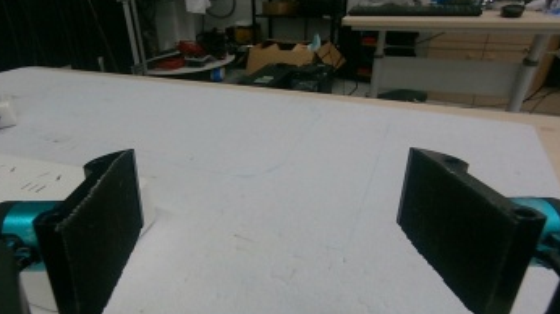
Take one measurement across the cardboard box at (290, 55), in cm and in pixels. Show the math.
Real span ≈ 71.9 cm
Opposite edges: (249, 58), (341, 53)
Apparent span = √((341 - 249)² + (58 - 53)²) = 92 px
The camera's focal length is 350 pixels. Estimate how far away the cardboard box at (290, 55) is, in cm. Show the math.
Depth = focal length · real span / apparent span = 350 · 71.9 / 92 = 273.5 cm
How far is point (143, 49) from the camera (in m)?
2.955
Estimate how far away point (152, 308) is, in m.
0.175
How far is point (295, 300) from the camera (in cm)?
17.6
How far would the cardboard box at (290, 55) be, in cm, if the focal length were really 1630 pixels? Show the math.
Depth = focal length · real span / apparent span = 1630 · 71.9 / 92 = 1273.9 cm
